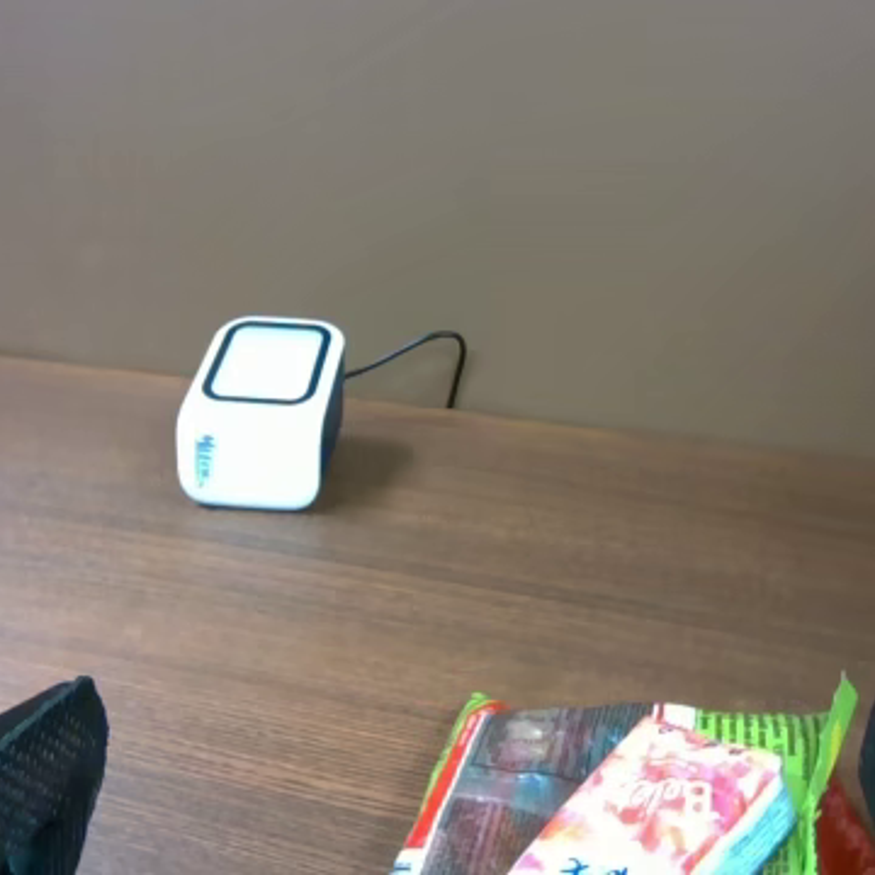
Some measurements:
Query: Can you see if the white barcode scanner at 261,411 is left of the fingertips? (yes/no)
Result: yes
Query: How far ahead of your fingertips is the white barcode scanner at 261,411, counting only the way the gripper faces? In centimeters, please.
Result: around 36.9 cm
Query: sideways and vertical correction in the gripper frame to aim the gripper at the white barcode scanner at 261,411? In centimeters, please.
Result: left by 13.8 cm, down by 11.5 cm
